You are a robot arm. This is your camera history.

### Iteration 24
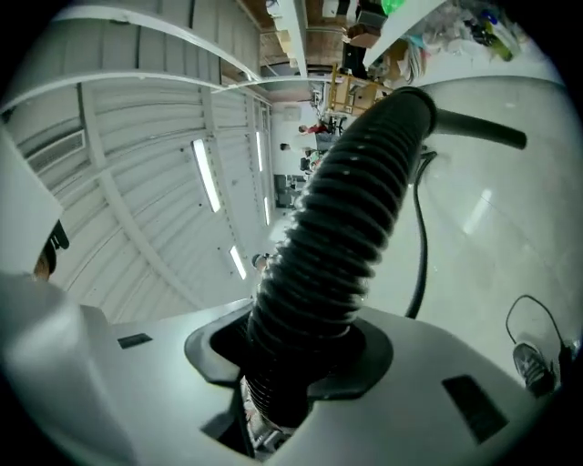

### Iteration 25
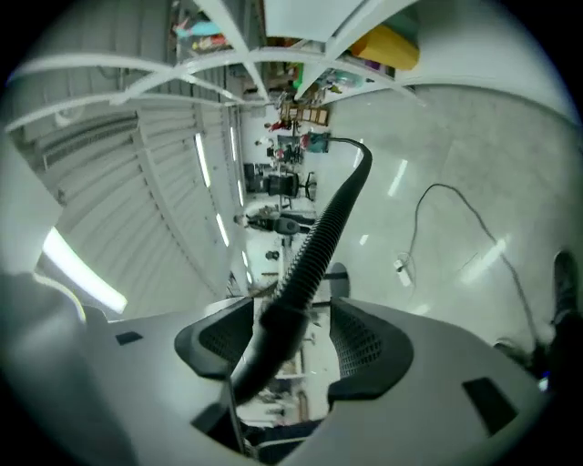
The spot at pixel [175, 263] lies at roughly 2.40 m from the camera.
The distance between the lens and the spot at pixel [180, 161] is 2.37 m.
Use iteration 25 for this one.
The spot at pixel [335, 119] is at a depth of 1.65 m.
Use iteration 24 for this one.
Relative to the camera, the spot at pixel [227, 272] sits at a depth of 3.58 m.
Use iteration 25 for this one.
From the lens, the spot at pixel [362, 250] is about 1.23 m away.
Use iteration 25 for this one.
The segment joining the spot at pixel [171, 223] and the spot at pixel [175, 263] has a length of 0.88 m.
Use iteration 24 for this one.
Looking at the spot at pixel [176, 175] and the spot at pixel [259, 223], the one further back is the spot at pixel [259, 223].
